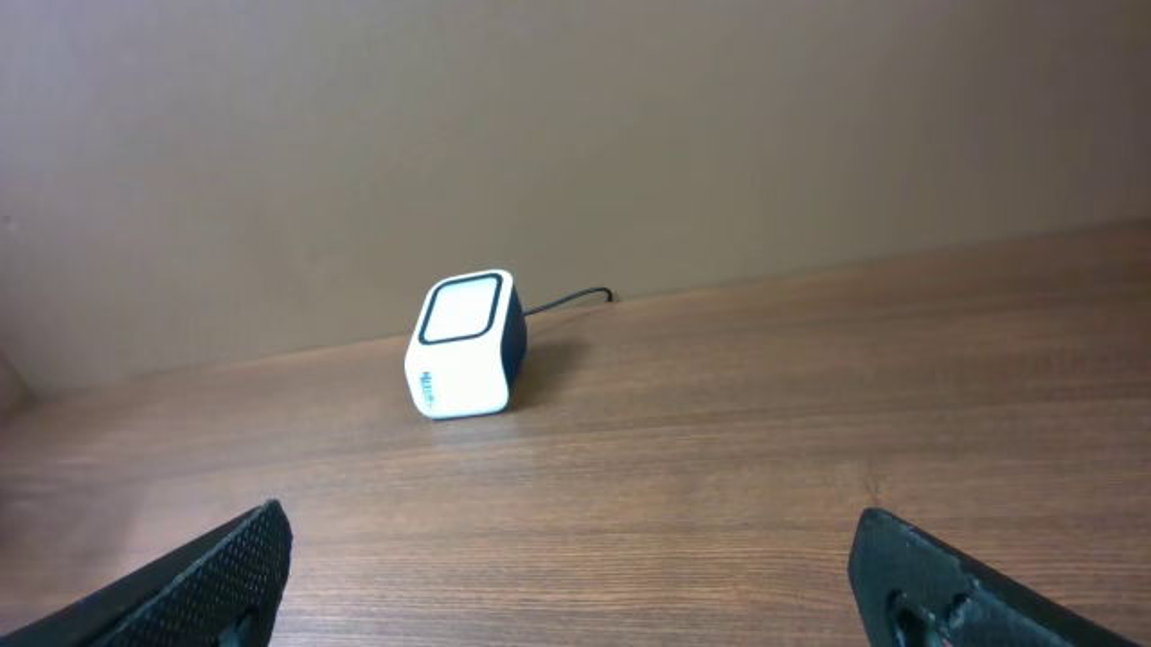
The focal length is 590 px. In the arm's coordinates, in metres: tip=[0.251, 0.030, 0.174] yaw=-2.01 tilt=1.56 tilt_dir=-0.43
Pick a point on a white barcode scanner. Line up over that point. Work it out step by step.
White barcode scanner: at (470, 338)
Going straight down, the gripper lands: below the image
Offset right in the image ≈ -0.122 m
Offset up in the image ≈ 0.367 m
Image right, in the arm's axes = (cos(yaw), sin(yaw)) = (cos(-2.01), sin(-2.01)) = (-0.425, -0.905)
Image up, in the arm's axes = (-sin(yaw), cos(yaw)) = (0.905, -0.425)
Move = offset right · image right + offset up · image up = -0.122 · (-0.425, -0.905) + 0.367 · (0.905, -0.425) = (0.384, -0.046) m
Target = tip + move = (0.251, 0.030) + (0.384, -0.046) = (0.635, -0.016) m
Distance to move = √(0.384² + (-0.046)²) = 0.387 m
Already lined up (within 0.02 m)? 0.387 ≥ 0.02, so no
